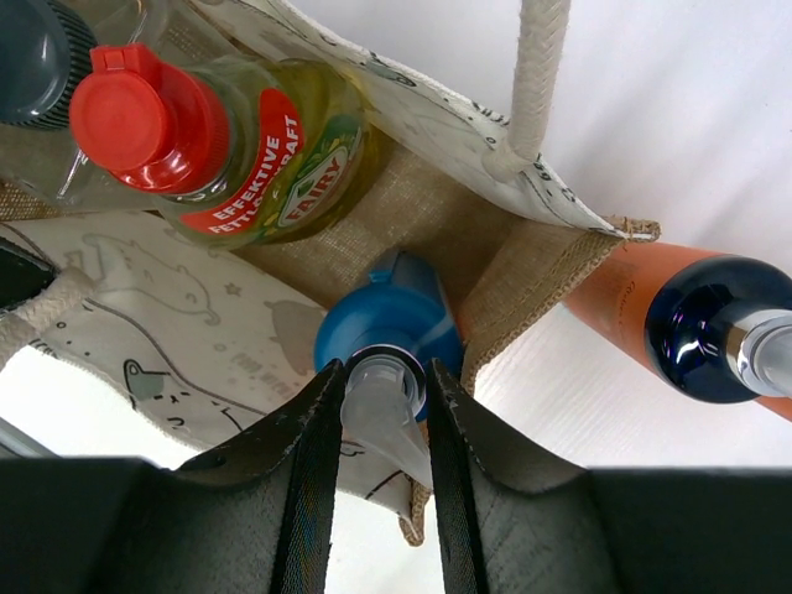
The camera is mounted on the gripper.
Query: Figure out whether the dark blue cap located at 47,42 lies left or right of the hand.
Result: For the dark blue cap located at 47,42, it's left.
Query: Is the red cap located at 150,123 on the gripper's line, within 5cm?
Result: Nope
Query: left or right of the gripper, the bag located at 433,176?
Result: right
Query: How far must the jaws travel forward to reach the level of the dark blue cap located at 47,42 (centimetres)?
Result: 4.4cm more.
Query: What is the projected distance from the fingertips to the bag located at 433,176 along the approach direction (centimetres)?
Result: Around 16.5cm forward.
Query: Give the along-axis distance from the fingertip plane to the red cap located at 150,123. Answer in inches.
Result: Approximately 0.4in.
